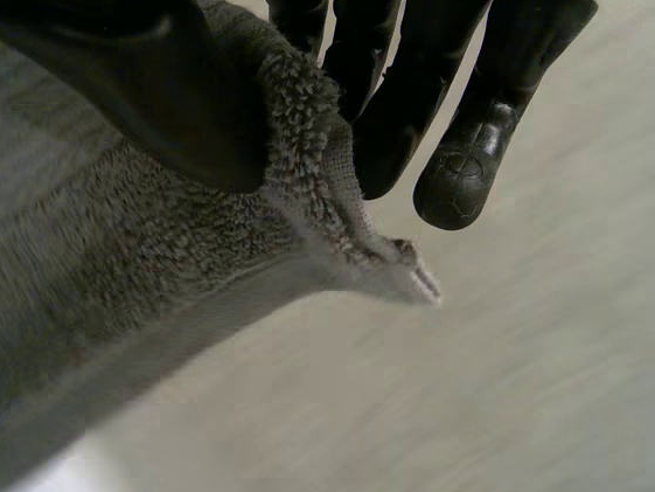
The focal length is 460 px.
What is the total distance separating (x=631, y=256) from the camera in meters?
0.60

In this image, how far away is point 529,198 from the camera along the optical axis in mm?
605

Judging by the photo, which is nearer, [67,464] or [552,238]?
[67,464]

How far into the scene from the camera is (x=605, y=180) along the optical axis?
607 millimetres

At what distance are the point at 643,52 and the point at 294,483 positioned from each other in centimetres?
72.2

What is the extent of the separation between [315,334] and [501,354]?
0.23 metres

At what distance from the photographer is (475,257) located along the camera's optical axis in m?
0.60

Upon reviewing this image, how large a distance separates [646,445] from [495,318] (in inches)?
9.10

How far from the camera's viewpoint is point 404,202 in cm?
60.4

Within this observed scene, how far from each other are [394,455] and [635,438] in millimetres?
294

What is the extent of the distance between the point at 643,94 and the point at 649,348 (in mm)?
330

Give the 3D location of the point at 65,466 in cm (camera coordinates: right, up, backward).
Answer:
(-29.0, -24.5, -49.9)

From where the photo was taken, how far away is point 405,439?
57.9cm

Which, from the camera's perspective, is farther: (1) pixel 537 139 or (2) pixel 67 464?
(1) pixel 537 139

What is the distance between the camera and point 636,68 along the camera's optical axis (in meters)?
0.62

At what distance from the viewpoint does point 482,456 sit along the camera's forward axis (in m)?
0.58

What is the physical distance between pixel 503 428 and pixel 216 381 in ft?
1.19

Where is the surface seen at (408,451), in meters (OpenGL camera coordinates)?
(0.099, -0.253, -0.578)

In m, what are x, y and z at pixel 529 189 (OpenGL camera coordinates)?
(0.262, 0.073, -0.606)

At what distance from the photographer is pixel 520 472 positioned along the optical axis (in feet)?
1.89
